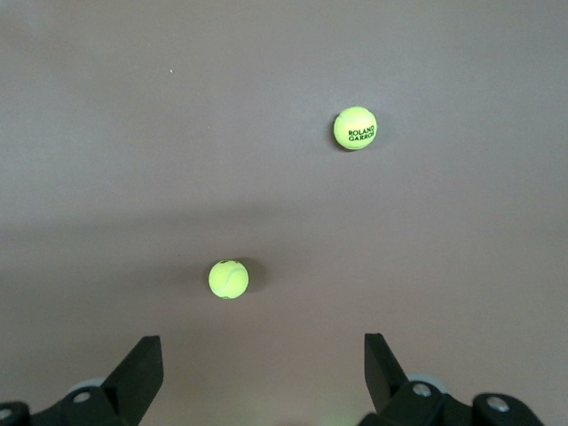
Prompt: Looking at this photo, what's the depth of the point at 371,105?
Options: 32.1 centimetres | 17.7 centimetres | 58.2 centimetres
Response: 58.2 centimetres

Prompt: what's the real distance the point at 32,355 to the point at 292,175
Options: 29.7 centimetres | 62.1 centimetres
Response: 62.1 centimetres

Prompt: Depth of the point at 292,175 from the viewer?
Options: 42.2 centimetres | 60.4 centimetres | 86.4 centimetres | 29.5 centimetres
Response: 60.4 centimetres

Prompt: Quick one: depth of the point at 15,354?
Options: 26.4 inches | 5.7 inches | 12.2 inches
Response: 26.4 inches

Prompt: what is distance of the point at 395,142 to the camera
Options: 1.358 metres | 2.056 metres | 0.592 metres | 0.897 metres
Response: 0.592 metres

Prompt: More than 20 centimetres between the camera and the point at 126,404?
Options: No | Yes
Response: No

